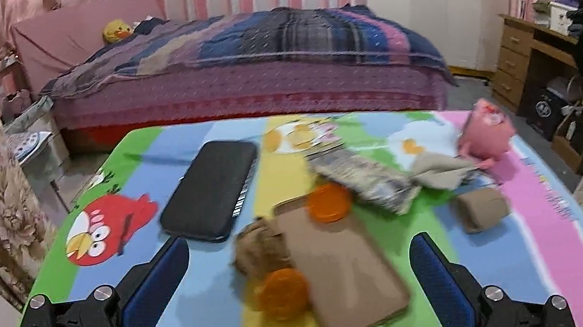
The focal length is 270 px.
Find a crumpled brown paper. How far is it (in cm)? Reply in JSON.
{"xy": [260, 248], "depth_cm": 20.0}
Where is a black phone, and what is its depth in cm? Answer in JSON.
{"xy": [209, 189], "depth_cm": 28.3}
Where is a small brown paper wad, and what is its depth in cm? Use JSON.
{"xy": [479, 209], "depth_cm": 22.0}
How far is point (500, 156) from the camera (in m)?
0.302
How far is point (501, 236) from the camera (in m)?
0.215
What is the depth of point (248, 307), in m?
0.189
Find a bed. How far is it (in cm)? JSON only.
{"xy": [253, 67], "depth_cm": 100.2}
